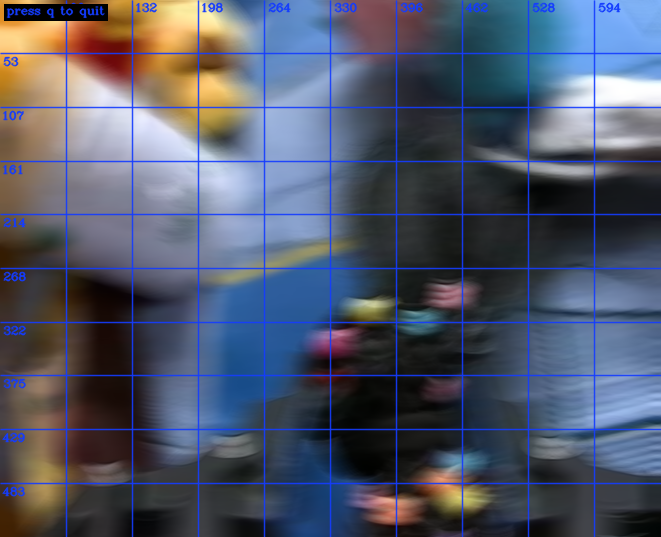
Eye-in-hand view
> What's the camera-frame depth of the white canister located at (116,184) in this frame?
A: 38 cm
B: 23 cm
B
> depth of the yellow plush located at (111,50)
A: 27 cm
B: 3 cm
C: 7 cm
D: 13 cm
A
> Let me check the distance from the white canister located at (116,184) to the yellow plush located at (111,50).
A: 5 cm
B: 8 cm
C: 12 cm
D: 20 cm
C
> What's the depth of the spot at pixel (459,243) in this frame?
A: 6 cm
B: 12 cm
B
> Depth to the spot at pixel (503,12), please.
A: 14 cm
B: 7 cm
A
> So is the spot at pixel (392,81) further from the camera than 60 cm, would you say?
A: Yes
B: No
B
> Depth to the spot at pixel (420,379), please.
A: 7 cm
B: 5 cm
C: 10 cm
C
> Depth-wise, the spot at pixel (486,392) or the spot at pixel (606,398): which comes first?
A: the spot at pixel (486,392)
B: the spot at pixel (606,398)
A
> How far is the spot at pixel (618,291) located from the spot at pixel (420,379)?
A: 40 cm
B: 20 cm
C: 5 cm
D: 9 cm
D
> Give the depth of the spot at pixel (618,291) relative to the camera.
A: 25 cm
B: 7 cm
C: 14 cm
C
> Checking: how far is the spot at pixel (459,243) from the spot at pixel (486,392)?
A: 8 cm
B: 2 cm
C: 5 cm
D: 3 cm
C
